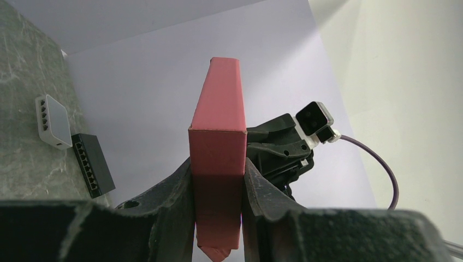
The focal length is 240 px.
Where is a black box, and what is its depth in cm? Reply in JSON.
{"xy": [85, 144], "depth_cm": 57.6}
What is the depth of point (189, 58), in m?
0.816
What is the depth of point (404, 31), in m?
1.030
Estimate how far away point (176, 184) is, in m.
0.095
